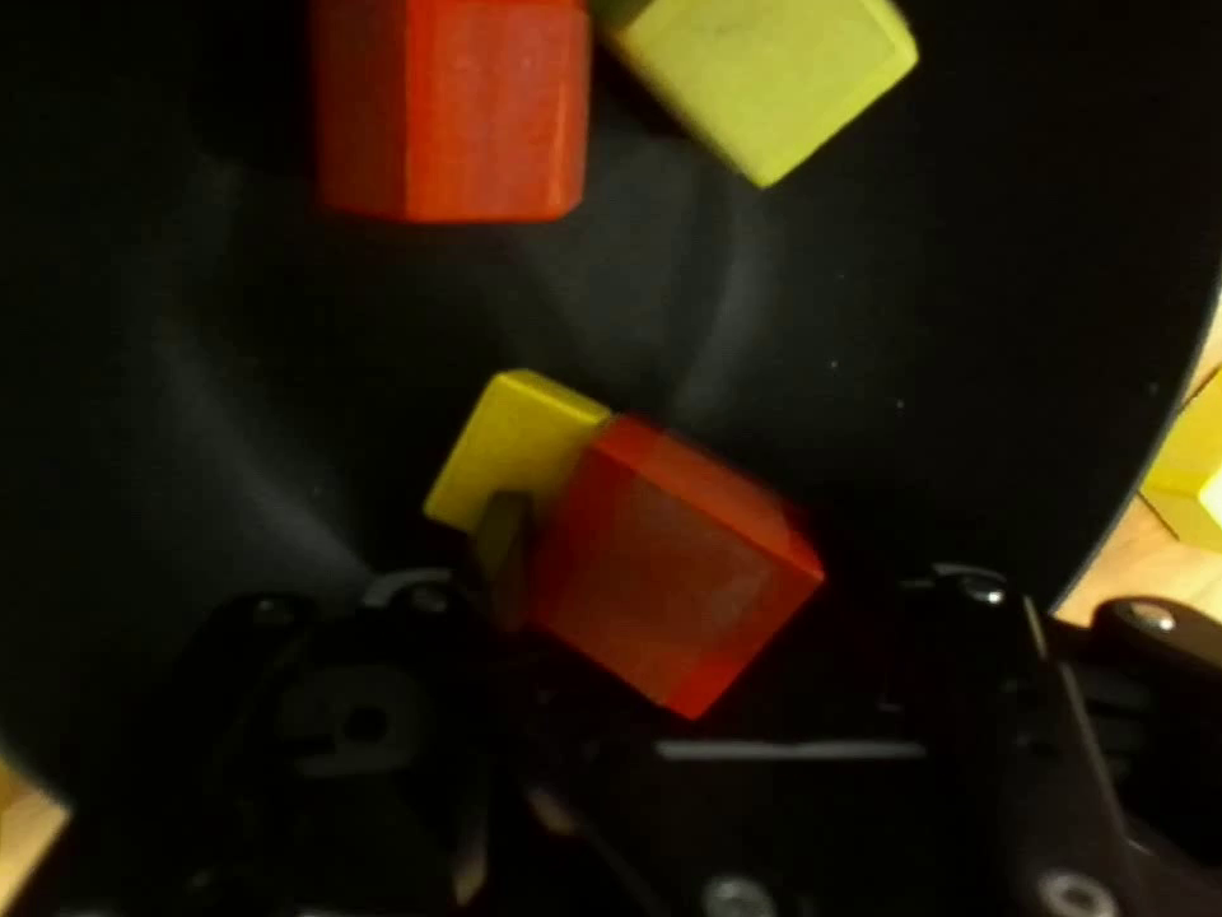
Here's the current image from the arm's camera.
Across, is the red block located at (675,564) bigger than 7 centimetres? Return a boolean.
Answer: false
